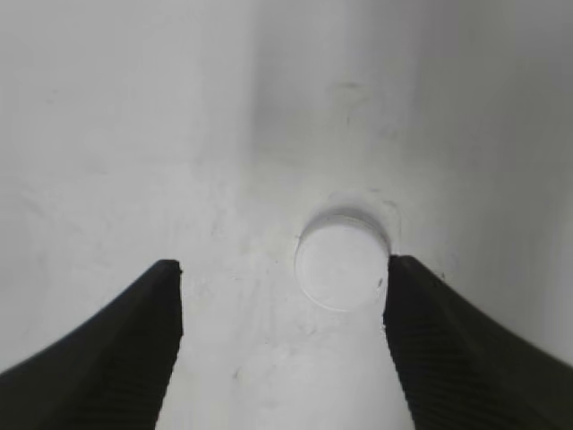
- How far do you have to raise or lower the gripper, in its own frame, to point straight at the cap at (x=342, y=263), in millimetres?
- down: 30mm
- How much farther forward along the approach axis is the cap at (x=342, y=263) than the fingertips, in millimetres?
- 60mm
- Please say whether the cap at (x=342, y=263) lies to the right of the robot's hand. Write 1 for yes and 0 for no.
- 1
